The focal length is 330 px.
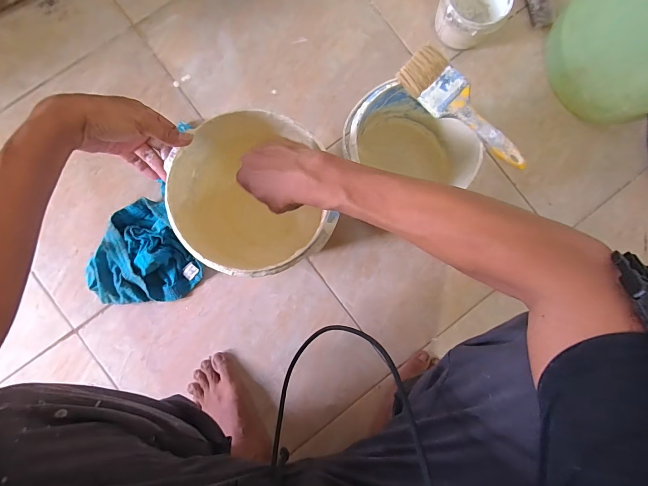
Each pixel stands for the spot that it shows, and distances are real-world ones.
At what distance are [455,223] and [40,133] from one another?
36.9 cm

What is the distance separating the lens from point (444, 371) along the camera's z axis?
1.018 ft

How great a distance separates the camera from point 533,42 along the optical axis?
632 mm

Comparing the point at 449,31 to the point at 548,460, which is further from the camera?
the point at 449,31

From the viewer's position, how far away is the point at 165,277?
561 mm

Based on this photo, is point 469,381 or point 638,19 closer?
point 469,381

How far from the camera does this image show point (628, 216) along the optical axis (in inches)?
23.78

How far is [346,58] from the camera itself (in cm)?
62.3

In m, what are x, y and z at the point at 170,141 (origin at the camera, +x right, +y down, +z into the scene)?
(-0.179, -0.119, 0.389)

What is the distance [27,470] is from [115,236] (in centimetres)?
39.0

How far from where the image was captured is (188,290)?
0.573 m

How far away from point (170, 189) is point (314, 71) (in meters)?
0.371

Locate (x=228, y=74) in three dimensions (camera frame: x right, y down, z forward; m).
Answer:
(-0.175, -0.308, 0.609)

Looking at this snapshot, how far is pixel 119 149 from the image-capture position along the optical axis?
409 millimetres

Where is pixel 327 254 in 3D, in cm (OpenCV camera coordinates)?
(0.6, 2.1, 59.3)

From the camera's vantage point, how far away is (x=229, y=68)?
1.998 feet

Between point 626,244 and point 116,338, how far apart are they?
0.896 meters

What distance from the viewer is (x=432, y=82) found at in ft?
1.389

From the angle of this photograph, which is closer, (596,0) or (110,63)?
(596,0)

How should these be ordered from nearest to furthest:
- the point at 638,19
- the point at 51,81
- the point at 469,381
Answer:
the point at 469,381, the point at 638,19, the point at 51,81

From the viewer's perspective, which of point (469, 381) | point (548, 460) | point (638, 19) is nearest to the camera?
point (548, 460)

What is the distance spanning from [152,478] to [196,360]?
0.298 m

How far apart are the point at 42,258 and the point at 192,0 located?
52.9 cm
